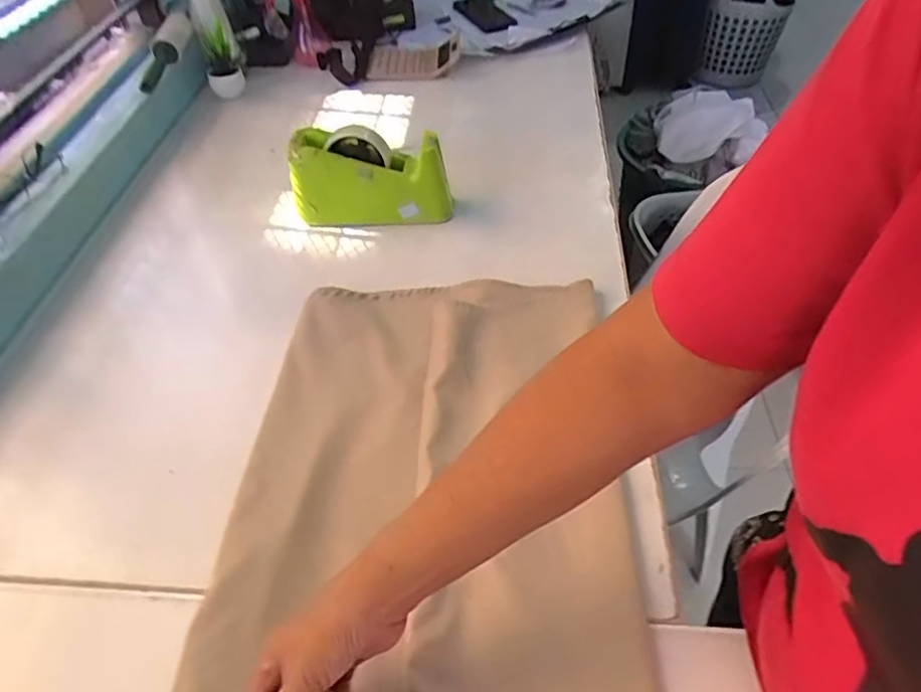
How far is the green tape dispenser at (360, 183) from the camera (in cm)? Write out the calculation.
Edges: (289, 176), (447, 177)
True span ≈ 20.1 cm
Span in pixels = √((447 - 289)² + (177 - 176)²) = 158 px
Focal length ≈ 620 px
Distance from the camera = focal length × true span / span in pixels = 620 × 20.1 / 158 = 78.9 cm
